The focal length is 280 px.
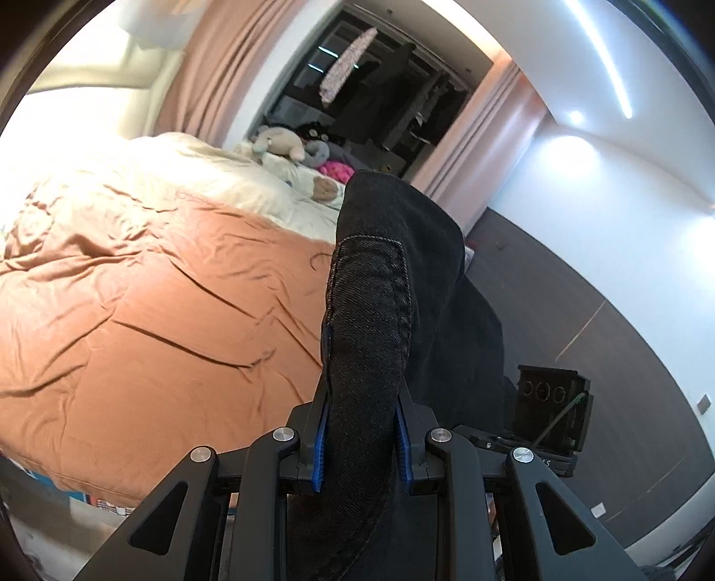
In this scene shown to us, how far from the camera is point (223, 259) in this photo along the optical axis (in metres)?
0.728

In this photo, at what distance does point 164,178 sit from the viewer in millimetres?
786

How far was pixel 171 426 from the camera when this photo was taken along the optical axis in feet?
1.066

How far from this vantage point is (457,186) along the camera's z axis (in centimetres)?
193.6

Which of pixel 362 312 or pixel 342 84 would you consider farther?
pixel 342 84

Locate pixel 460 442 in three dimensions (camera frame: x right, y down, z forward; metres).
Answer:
(0.030, 0.040, 0.072)

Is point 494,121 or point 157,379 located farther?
point 494,121

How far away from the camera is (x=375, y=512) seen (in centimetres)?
8.3

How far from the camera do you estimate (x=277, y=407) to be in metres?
0.479

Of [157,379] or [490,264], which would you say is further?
[490,264]

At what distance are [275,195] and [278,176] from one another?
1.912 ft

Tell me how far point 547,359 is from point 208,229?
2.025 metres

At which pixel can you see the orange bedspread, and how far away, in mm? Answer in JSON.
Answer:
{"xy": [148, 313], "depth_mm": 449}

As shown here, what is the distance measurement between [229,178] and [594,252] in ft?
7.376

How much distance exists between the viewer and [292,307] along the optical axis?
747mm

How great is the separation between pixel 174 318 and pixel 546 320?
79.97 inches

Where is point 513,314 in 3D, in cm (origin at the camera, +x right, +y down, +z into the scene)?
(114.8, 5.8, 184.9)

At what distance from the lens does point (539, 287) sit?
5.588 ft
